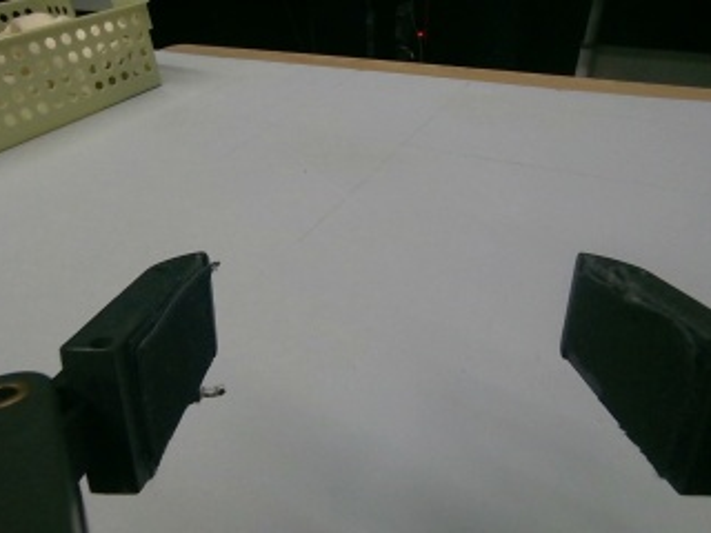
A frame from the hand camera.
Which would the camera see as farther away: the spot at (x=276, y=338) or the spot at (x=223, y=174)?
The spot at (x=223, y=174)
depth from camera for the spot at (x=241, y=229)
283 millimeters
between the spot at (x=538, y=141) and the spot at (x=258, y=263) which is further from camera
The spot at (x=538, y=141)
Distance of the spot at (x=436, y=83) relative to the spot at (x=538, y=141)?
148 millimeters
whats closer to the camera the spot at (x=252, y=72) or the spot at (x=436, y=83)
The spot at (x=436, y=83)
